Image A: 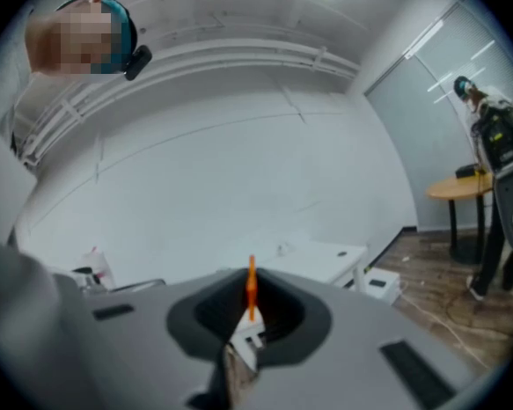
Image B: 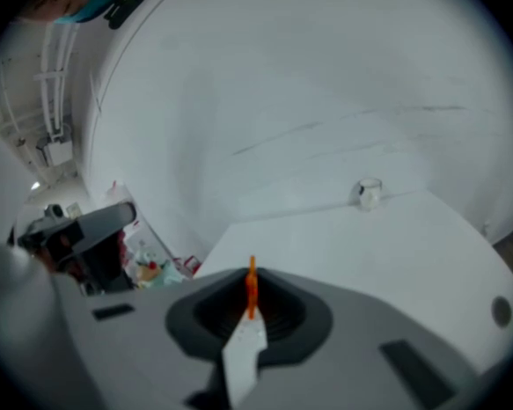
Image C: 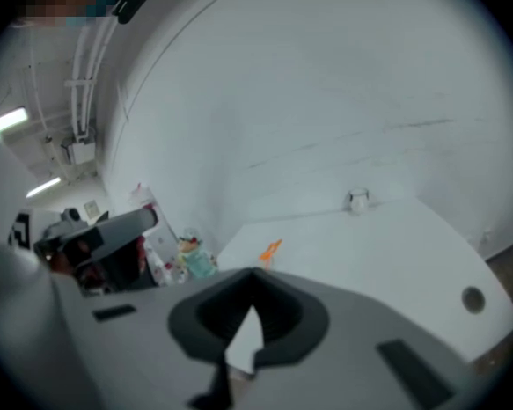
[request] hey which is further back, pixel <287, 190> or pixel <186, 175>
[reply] pixel <186, 175>
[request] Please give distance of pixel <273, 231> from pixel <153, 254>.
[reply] 129.9cm
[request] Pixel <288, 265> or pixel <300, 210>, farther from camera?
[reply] pixel <300, 210>
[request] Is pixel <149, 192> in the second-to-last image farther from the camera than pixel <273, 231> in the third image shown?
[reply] yes
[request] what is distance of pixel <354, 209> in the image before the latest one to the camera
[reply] 39.8cm
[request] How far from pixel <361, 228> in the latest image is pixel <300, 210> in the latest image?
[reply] 27.5cm
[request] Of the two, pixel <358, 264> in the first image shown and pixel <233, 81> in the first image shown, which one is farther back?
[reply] pixel <233, 81> in the first image shown
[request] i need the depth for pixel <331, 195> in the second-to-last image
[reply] 44.3cm
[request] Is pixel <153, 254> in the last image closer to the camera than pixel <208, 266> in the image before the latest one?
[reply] no
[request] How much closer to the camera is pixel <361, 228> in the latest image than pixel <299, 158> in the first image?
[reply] 90.1cm
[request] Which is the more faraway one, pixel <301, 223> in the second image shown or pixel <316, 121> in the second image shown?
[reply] pixel <301, 223> in the second image shown
